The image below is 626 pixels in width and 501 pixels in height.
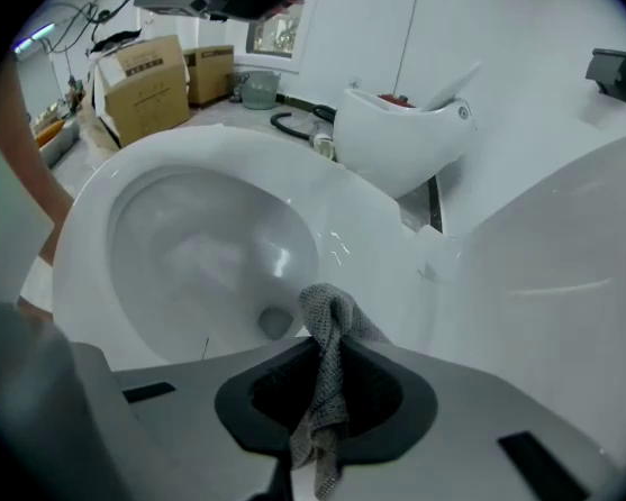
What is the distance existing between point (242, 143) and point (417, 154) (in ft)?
2.471

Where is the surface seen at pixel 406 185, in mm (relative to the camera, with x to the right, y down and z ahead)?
(485, -345, 789)

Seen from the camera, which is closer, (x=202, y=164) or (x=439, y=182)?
(x=202, y=164)

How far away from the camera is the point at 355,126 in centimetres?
70.9

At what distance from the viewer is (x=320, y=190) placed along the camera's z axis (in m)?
0.202

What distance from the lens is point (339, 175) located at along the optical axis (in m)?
0.199

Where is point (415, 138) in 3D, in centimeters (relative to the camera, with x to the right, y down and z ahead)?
(42.7, -48.6, 57.9)

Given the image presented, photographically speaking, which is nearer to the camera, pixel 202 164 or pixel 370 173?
pixel 202 164

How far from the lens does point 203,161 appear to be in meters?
0.207

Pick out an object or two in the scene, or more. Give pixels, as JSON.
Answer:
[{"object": "cloth", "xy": [323, 388]}]

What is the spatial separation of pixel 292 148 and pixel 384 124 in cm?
67.2

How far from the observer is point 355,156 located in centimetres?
82.8

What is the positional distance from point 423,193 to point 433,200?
0.379ft

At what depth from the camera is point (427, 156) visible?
23.86 inches

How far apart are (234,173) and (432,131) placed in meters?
0.772

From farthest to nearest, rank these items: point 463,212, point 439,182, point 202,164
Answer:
point 439,182, point 463,212, point 202,164

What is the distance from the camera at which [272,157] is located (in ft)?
0.683

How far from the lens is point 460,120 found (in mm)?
441
